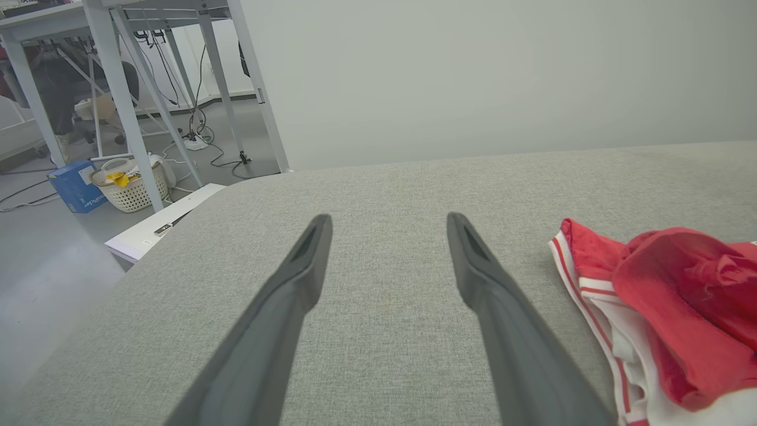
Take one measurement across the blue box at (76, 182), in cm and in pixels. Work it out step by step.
Actual span ≈ 21.3 cm
Endpoints: (67, 164), (89, 210)
Span in the image = sqrt((89 - 67)^2 + (210 - 164)^2) = 51 px
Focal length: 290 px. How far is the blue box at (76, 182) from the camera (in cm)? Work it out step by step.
Distance from the camera = focal length * actual span / span in the image = 290 * 21.3 / 51 = 121.1 cm
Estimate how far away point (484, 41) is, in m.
0.50
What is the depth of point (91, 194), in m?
1.24
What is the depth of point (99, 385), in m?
0.20
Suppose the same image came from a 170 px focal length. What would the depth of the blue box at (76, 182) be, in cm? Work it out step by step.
Distance from the camera = focal length * actual span / span in the image = 170 * 21.3 / 51 = 71.0 cm
